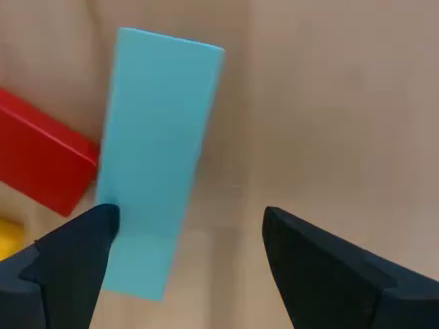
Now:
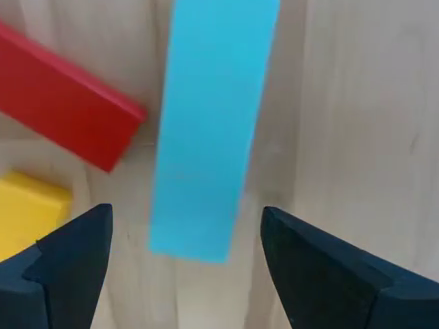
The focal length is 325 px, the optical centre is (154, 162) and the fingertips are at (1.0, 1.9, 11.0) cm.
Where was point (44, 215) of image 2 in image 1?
out of view
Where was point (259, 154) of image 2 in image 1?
[207, 192]
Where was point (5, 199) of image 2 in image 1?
out of view
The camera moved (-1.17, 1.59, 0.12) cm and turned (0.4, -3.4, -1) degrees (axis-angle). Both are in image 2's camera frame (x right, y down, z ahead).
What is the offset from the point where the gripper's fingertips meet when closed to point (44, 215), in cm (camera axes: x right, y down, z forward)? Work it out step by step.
In image 1: out of view, so can't triangulate
Depth ≈ 12.6 cm
Right of the camera = (x - centre x) * depth / focal length = (44 - 154) * 12.6 / 325 = -4.3 cm
Down from the camera = (y - centre y) * depth / focal length = (215 - 162) * 12.6 / 325 = 2.1 cm
Offset = (right, down, depth) - fingertips = (-4.3, 2.1, 12.6) - (1.0, 1.9, 11.0) = (-5.3, 0.2, 1.6) cm
If I closed now, would that point be between the fingertips? no
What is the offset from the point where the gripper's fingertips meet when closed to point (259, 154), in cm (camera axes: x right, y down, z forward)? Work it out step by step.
In image 1: (207, 192)
Lens distortion: small
With the camera's turn undone = (207, 192) rotated by (-0.4, 3.4, 1) degrees = (226, 196)
Shift in y = 196 - 154 = 42 px
Pixels from centre = 196 - 162 = 34 px
Depth = (focal length * move down - pixels from centre * move ahead) / shift = (325 * 1.59 - 34 * 0.12) / 42 = (516.75 - 4.08) / 42 = 512.67 / 42 = 12.2 cm
Right of the camera = (x - centre x) * depth / focal length = (259 - 154) * 12.2 / 325 = 3.9 cm
Down from the camera = (y - centre y) * depth / focal length = (154 - 162) * 12.2 / 325 = -0.3 cm
Offset = (right, down, depth) - fingertips = (3.9, -0.3, 12.2) - (1.0, 1.9, 11.0) = (2.9, -2.2, 1.2) cm
If I closed now, would that point be between the fingertips? no
